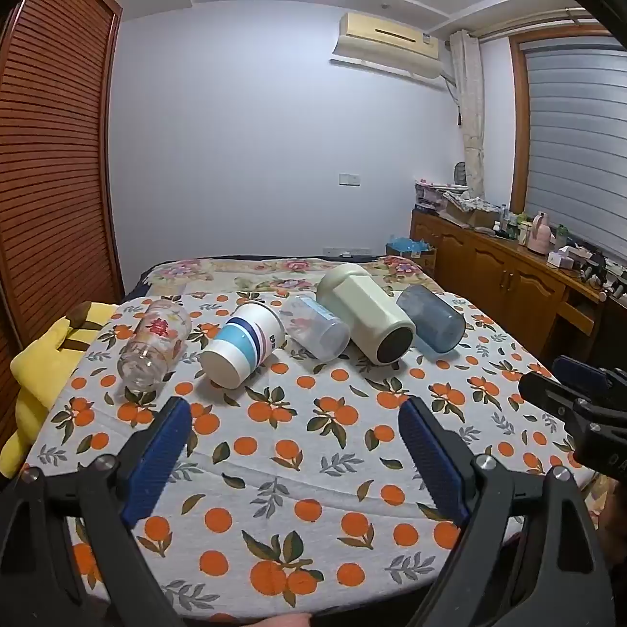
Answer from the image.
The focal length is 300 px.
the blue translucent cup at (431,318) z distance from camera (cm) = 37.6
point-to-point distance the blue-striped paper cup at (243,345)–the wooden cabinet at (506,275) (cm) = 165.2
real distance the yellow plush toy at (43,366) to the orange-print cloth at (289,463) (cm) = 48.1
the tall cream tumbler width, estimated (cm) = 6.5
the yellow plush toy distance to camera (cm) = 38.6
